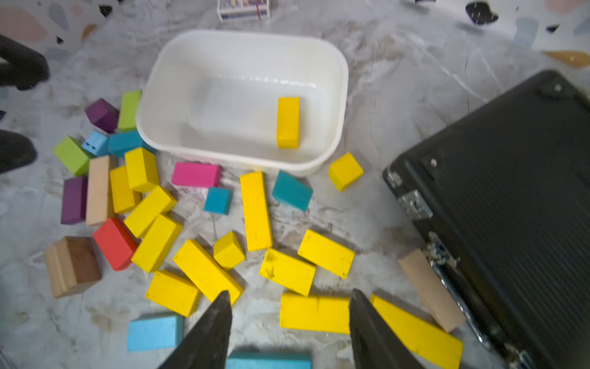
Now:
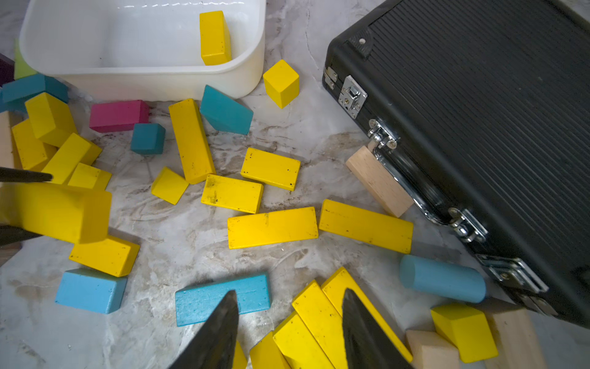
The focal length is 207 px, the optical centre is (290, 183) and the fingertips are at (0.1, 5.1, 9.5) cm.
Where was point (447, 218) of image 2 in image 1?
[503, 351]
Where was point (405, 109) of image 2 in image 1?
[472, 239]
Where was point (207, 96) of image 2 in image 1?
[280, 180]
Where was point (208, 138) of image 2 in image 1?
[270, 208]
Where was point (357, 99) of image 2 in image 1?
[421, 212]
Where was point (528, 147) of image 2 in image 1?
out of view
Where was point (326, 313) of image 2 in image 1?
out of view
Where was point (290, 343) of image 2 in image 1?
out of view
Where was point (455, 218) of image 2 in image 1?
[512, 357]
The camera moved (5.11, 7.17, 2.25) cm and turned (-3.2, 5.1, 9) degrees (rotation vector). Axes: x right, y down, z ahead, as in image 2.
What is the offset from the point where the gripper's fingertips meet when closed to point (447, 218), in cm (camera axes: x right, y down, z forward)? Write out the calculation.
Match in image 1: (503, 351)
Lens distortion: small, but non-square pixels can throw off triangulation
Depth ≈ 19.8 cm
Right of the camera ≈ 15.1 cm
Down from the camera ≈ 3.1 cm
Offset = (right, down, depth) − fingertips = (15.1, 3.1, 19.8) − (0.1, 5.1, 9.5) = (15.0, -2.0, 10.3) cm
Between the fingers? no
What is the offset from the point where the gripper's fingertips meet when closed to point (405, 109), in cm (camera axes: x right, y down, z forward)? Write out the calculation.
Match in image 1: (472, 239)
Lens distortion: small, but non-square pixels can throw off triangulation
Depth ≈ 18.0 cm
Right of the camera ≈ 10.0 cm
Down from the camera ≈ -6.0 cm
Offset = (right, down, depth) − fingertips = (10.0, -6.0, 18.0) − (0.1, 5.1, 9.5) = (9.9, -11.1, 8.5) cm
Between the fingers? no
